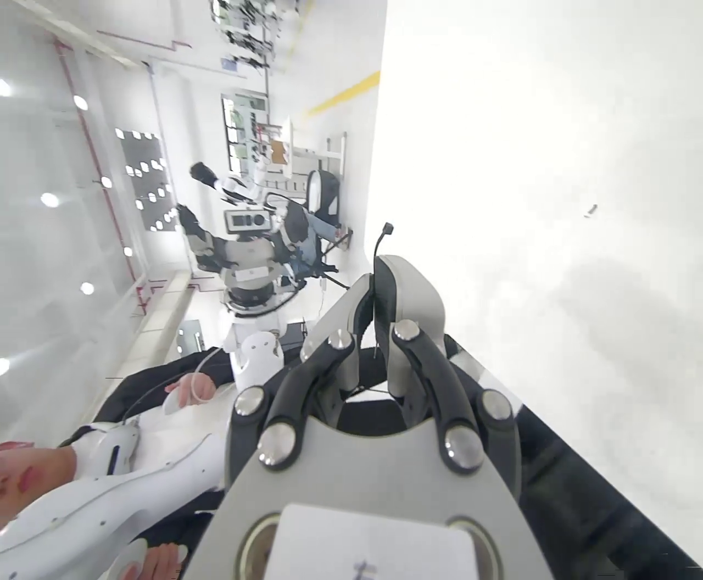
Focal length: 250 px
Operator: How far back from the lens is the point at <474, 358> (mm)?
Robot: around 359 mm
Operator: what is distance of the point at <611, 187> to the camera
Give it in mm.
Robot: around 191 mm
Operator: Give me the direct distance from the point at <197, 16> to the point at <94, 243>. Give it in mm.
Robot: around 4929 mm
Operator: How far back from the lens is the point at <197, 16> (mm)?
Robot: around 4762 mm
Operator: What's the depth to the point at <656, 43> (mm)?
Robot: around 164 mm
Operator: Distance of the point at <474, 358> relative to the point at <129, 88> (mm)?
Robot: around 7888 mm
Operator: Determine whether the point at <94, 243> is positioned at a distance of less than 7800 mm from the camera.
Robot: yes
